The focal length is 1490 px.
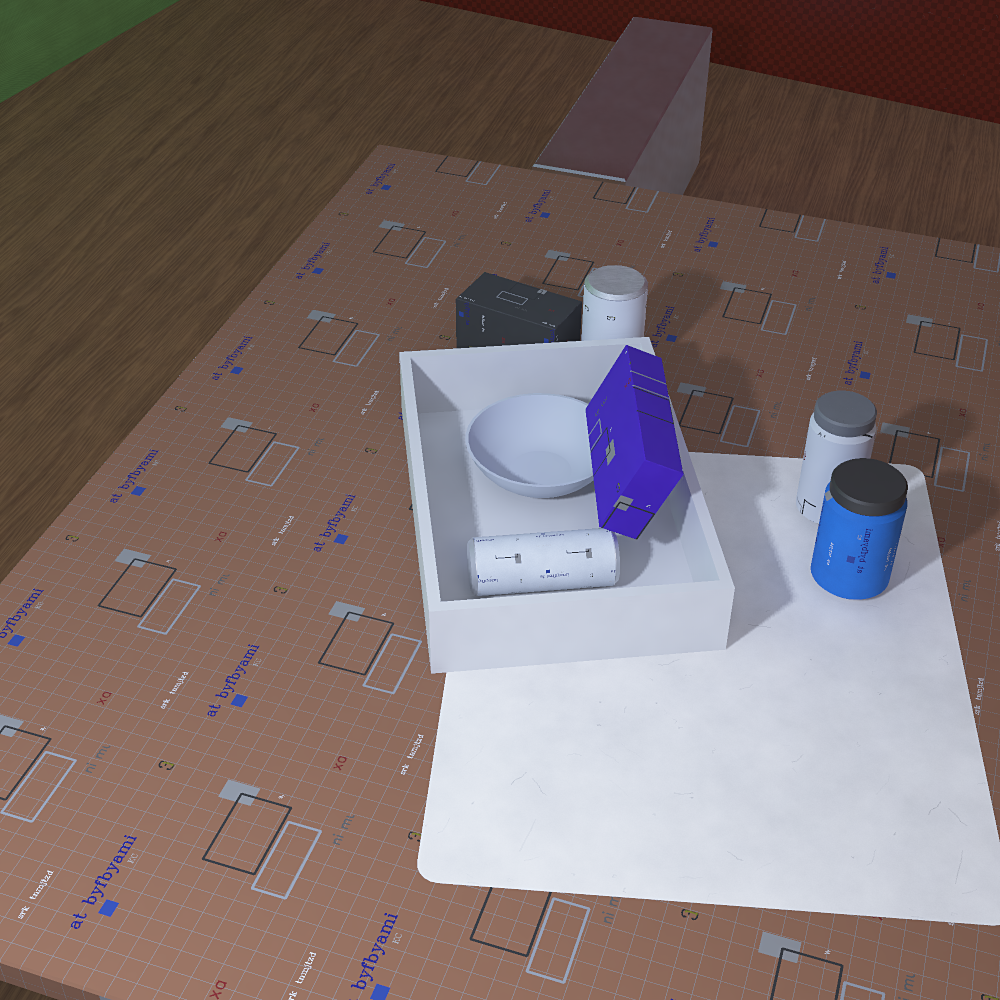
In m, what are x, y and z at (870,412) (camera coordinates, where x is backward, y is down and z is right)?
(-1.374, -0.080, 0.341)

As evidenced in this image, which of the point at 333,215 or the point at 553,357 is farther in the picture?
the point at 333,215

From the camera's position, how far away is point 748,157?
11.140 ft

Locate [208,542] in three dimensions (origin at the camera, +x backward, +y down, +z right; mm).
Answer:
(-1418, 40, -277)

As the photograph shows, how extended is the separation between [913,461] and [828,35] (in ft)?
7.790

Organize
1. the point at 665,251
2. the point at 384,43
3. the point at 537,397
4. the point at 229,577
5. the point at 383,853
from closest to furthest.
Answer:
1. the point at 383,853
2. the point at 229,577
3. the point at 537,397
4. the point at 665,251
5. the point at 384,43

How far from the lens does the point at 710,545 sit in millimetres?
1307

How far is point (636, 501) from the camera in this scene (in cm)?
132.9

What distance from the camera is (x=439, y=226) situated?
1872mm

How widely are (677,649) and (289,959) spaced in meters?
0.433

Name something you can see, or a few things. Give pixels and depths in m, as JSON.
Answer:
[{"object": "box", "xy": [632, 443], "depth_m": 1.336}]

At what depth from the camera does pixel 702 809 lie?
1181 millimetres

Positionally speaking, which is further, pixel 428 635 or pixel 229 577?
pixel 229 577

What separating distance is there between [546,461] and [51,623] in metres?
0.501

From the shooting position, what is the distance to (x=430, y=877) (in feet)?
3.710

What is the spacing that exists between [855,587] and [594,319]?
1.325 ft

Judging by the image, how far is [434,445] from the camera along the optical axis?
60.18 inches

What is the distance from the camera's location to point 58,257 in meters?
3.046
